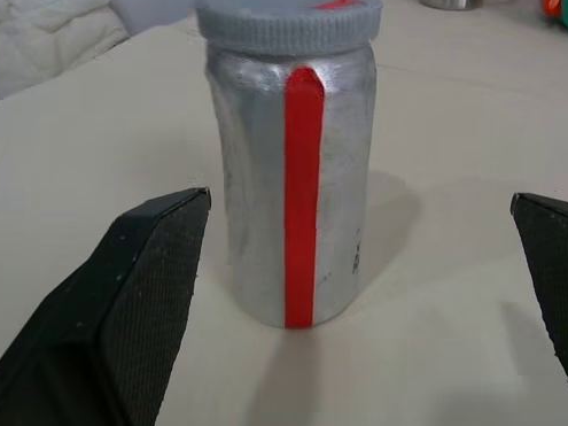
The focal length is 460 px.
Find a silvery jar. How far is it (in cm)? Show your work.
Location: (293, 196)
Endpoints: (221, 146), (368, 156)
Size in the image = √((368 − 221)² + (156 − 146)²) = 147 px
Physical size ≈ 4.7 cm
Depth = focal length × physical size ÷ size in the image = 460 × 4.7 ÷ 147 = 14.7 cm
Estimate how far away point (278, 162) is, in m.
0.134
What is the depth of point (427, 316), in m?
0.178
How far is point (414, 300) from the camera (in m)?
0.185
